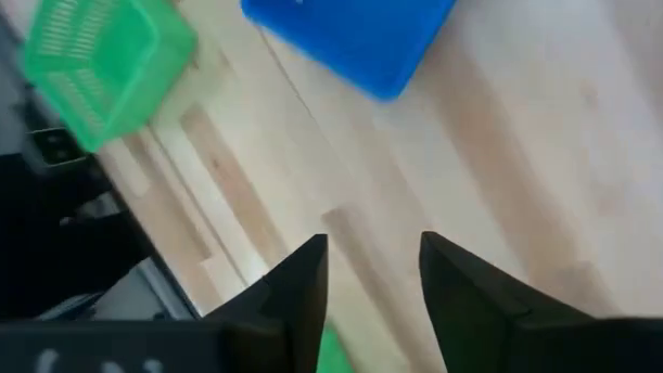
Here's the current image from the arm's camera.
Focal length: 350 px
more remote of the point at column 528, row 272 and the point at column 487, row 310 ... The point at column 528, row 272.
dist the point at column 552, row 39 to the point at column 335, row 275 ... 25.7 centimetres.
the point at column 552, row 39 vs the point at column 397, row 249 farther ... The point at column 397, row 249.
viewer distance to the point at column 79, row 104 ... 36.1 centimetres.
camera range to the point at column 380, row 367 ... 35.7 centimetres.
